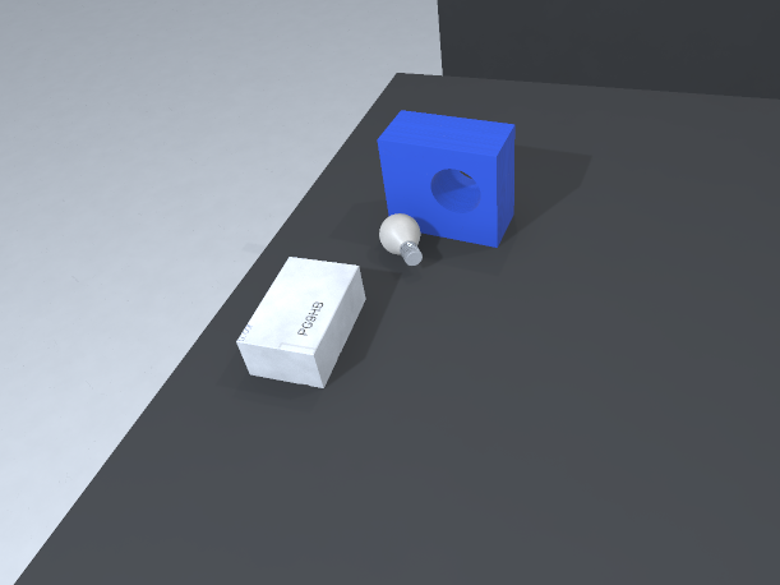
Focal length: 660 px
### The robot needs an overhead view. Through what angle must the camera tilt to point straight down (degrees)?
46 degrees

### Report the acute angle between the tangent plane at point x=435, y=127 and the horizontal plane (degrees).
0 degrees

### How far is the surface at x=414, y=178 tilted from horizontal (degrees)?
90 degrees

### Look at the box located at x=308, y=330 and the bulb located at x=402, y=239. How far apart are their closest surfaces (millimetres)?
46 mm

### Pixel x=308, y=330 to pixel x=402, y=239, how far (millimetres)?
138 mm

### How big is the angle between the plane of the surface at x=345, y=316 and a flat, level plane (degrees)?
90 degrees

